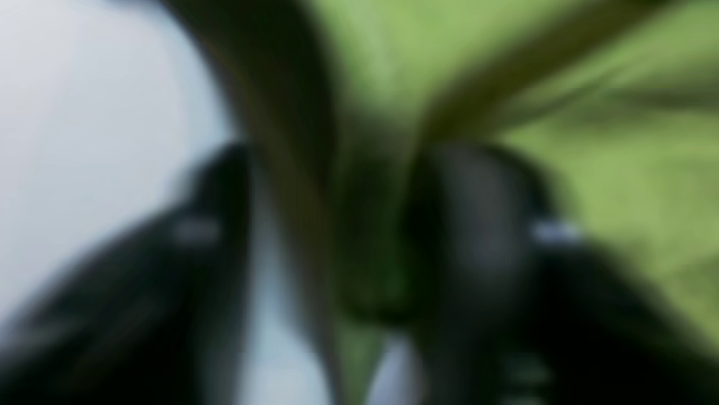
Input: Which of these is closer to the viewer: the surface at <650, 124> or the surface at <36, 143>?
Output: The surface at <36, 143>.
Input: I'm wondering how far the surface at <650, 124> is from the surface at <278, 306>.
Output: 3.4 inches.
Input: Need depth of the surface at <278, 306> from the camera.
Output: 4.7 inches.
